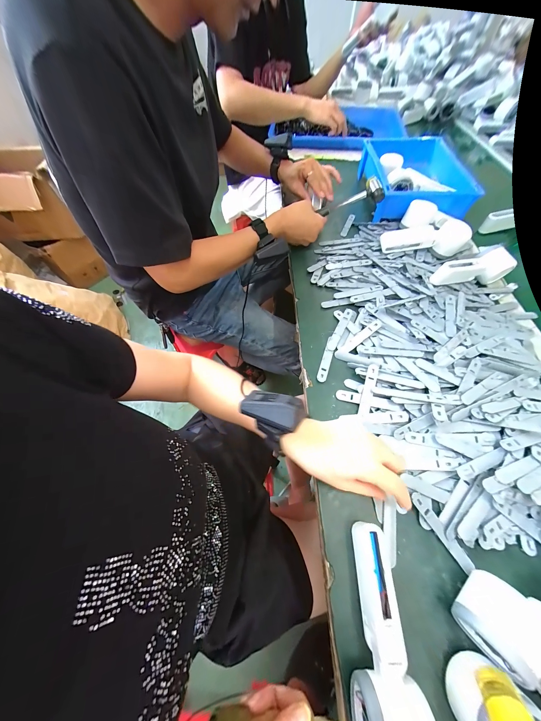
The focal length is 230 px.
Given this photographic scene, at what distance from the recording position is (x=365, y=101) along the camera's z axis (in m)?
1.08

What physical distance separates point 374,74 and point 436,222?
1.28 metres

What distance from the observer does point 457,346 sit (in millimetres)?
363

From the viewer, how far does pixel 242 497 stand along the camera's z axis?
0.40 m

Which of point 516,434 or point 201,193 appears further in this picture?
point 201,193

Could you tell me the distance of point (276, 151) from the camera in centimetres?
60.4

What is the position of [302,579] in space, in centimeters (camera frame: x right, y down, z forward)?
(5.3, 35.9, 37.3)

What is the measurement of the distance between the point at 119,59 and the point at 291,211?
30.4cm

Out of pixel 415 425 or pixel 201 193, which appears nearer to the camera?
pixel 415 425

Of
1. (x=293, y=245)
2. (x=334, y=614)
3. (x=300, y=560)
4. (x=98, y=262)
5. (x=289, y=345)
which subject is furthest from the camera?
(x=98, y=262)

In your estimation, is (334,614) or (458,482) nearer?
(334,614)

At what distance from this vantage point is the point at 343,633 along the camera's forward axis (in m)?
0.23

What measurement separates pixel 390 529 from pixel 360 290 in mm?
390

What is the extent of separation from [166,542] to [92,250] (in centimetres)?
168.6

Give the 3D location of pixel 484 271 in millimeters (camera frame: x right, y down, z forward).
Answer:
(413, -173, 439)

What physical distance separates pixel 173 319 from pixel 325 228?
48.9 cm

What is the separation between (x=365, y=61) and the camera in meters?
1.17

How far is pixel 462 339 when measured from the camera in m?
0.37

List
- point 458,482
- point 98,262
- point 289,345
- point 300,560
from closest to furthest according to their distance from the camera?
point 458,482 < point 300,560 < point 289,345 < point 98,262

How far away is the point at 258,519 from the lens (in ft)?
1.24

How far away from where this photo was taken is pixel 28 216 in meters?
1.16

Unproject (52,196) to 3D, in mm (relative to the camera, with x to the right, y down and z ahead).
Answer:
(-1017, -764, 1060)

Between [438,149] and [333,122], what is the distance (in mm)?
343
